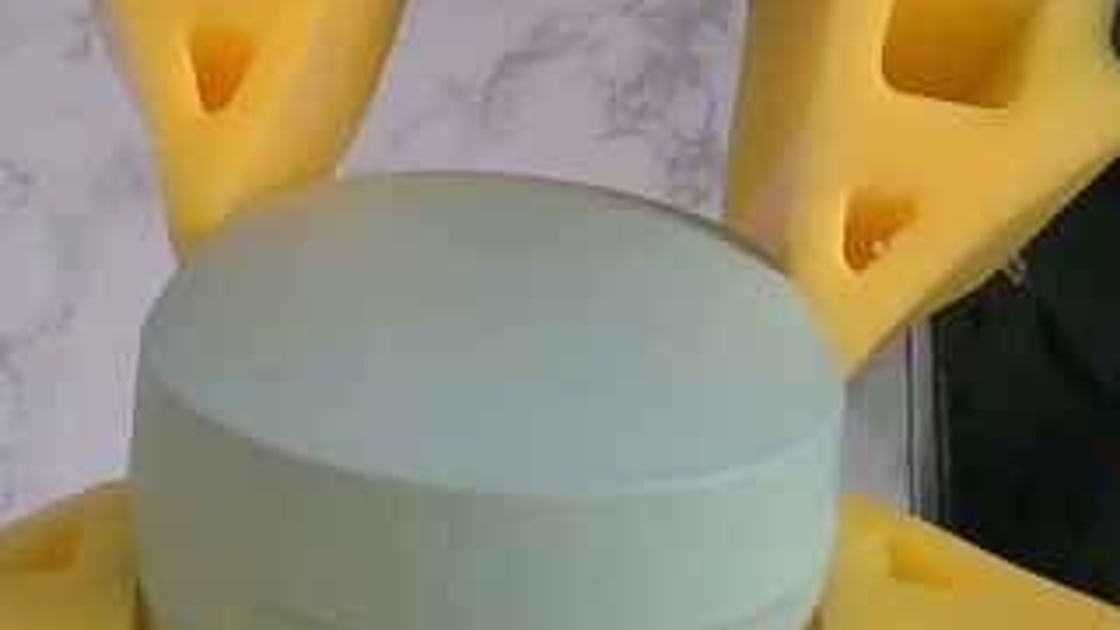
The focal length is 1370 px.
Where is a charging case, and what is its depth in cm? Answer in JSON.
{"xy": [477, 509], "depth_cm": 6.0}
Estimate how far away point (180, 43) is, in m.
0.096
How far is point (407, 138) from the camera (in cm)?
57.3
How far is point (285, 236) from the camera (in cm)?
8.4
